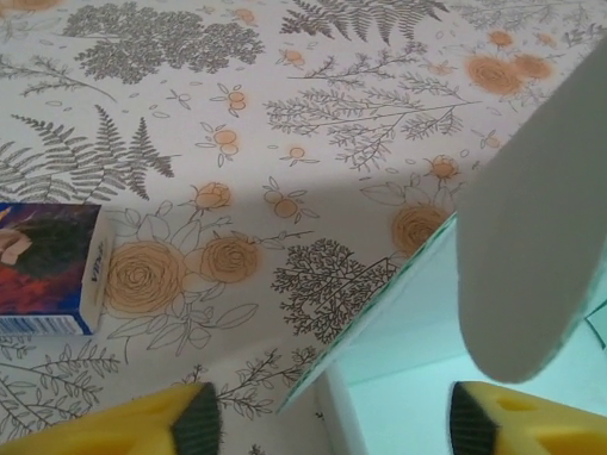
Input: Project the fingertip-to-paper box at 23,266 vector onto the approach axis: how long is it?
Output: approximately 8.5 cm
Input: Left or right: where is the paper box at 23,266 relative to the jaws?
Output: left
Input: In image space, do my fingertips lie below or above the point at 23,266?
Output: below
